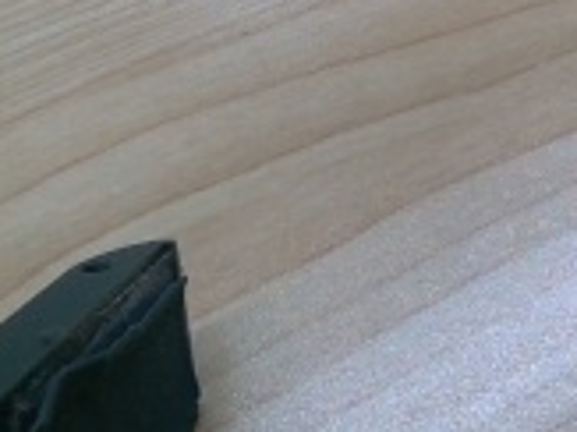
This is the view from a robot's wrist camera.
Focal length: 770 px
Relative to the camera, the spot at x=426, y=398 sits at a depth of 10.0 centimeters.
Looking at the spot at x=214, y=401 and the spot at x=72, y=12, the one further back is the spot at x=72, y=12.
In this image, the depth of the spot at x=1, y=154 is roughly 13.1 centimeters.
The range from the camera to the spot at x=284, y=320 is 10.9 centimeters.
The camera sees the spot at x=490, y=338 at a depth of 10.2 centimeters.
From the viewpoint of this photo, the spot at x=12, y=412 is 6.7 centimeters away.
